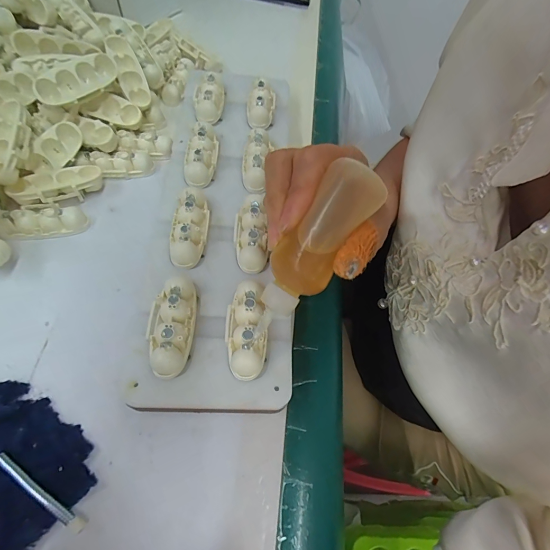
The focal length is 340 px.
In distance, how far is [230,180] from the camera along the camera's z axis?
277mm

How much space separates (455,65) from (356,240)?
0.596ft

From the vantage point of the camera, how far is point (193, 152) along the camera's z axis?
0.889 feet

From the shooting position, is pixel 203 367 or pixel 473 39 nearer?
pixel 203 367

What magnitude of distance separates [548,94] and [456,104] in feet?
0.222

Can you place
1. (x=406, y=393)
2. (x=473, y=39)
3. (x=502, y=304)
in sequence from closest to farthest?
1. (x=502, y=304)
2. (x=473, y=39)
3. (x=406, y=393)

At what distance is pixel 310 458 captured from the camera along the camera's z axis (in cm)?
20.1

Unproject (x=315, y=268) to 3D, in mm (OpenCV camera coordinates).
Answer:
(21, -3, 177)

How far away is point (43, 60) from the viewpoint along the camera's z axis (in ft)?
0.925

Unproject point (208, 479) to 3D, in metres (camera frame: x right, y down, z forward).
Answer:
(-0.038, 0.118, 0.190)

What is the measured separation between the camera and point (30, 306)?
0.232 meters

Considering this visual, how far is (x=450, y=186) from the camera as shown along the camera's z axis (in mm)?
257

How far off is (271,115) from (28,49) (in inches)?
7.85

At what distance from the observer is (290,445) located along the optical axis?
0.660ft

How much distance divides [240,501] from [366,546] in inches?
6.12

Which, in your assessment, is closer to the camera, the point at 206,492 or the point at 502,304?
the point at 206,492

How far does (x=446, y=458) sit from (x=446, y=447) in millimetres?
13

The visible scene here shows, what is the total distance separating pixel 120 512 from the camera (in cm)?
17.9

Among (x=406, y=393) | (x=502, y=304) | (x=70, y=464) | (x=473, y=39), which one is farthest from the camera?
(x=406, y=393)

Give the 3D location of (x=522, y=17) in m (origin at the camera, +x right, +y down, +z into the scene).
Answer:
(0.155, -0.161, 0.215)

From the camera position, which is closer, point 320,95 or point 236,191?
point 236,191

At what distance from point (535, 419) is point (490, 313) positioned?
66 mm

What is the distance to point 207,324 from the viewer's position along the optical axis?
21.7 cm
